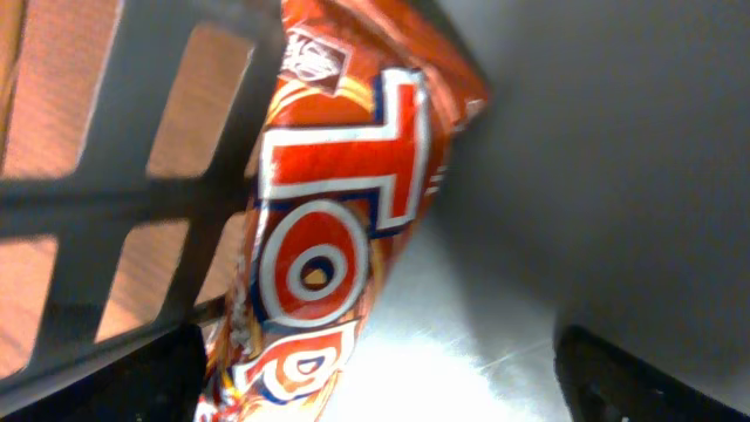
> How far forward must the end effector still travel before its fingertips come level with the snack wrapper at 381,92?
Around 0.9 centimetres forward.
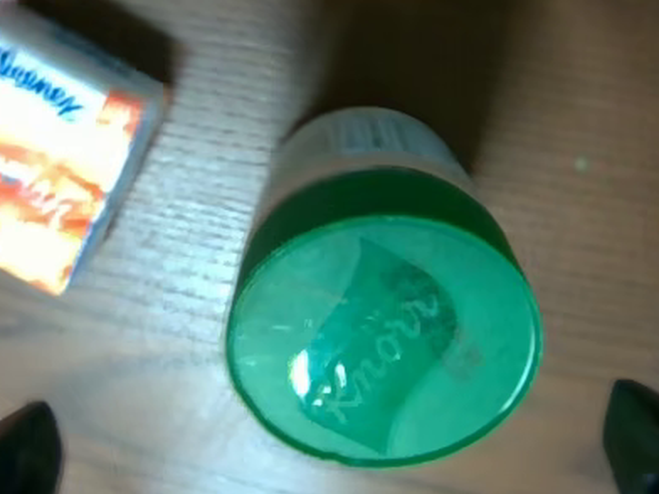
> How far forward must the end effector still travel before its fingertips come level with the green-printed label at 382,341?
Around 0.8 centimetres forward.
